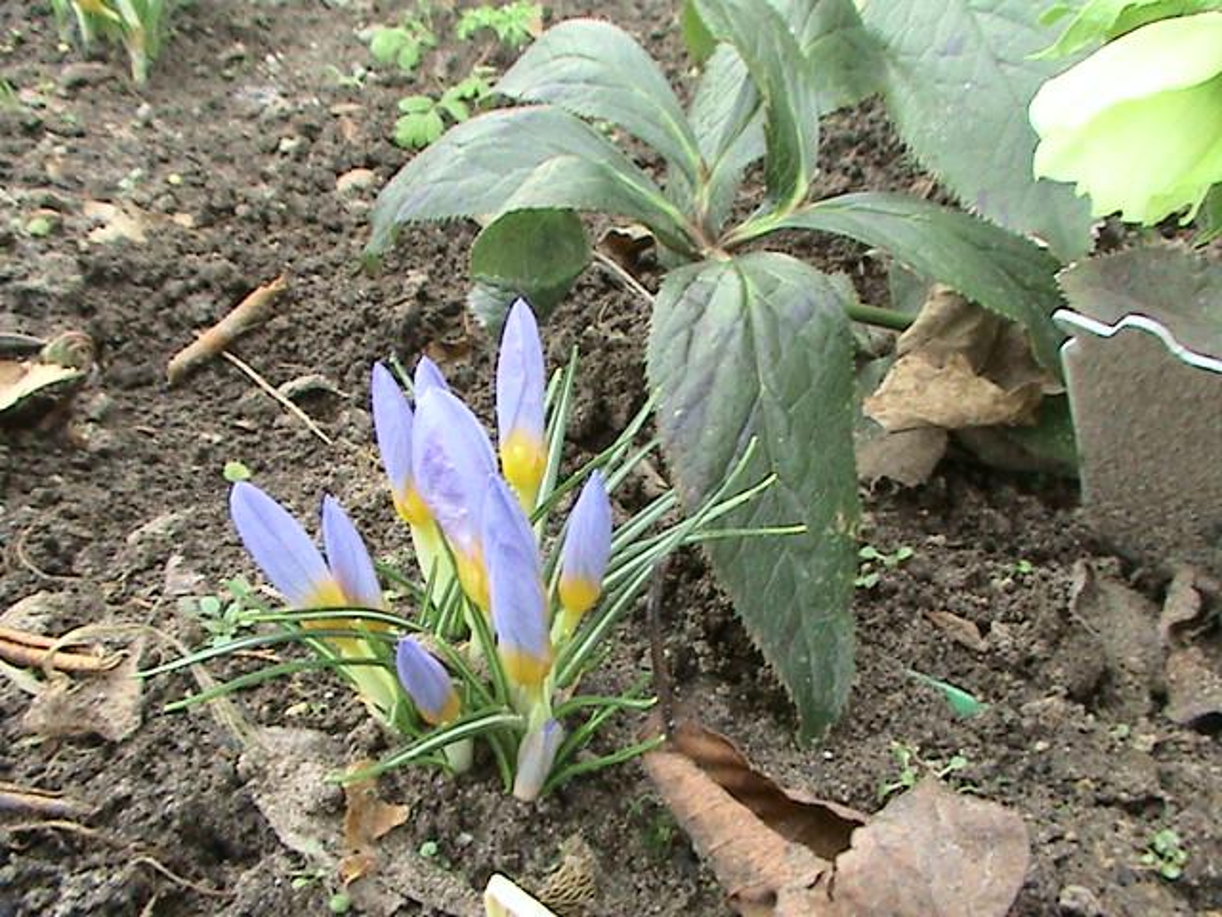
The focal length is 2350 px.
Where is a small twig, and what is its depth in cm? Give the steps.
Pixel: (659, 648)
Edges: (655, 564), (667, 734)
Size in the image = sqrt((667 - 655)^2 + (734 - 564)^2) = 170 px
Real size: about 3.6 cm
Depth = focal length * real size / size in the image = 2350 * 3.6 / 170 = 49.8 cm
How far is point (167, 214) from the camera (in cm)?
65.4
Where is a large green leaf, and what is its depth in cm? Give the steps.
Pixel: (802, 440)
Edges: (734, 260), (821, 730)
Size in the image = sqrt((821 - 734)^2 + (730 - 260)^2) = 478 px
Real size: about 10.2 cm
Depth = focal length * real size / size in the image = 2350 * 10.2 / 478 = 50.1 cm
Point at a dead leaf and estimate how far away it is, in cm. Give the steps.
Pixel: (959, 371)
Edges: (865, 400), (1035, 363)
Size in the image = sqrt((1035 - 865)^2 + (400 - 363)^2) = 174 px
Real size: about 4.3 cm
Depth = focal length * real size / size in the image = 2350 * 4.3 / 174 = 58.1 cm
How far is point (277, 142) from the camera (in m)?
0.695
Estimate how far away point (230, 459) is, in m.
0.576
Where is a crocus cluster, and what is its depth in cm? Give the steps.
Pixel: (457, 537)
Edges: (422, 358), (526, 797)
Size in the image = sqrt((526 - 422)^2 + (797 - 358)^2) = 451 px
Real size: about 8.7 cm
Depth = focal length * real size / size in the image = 2350 * 8.7 / 451 = 45.3 cm
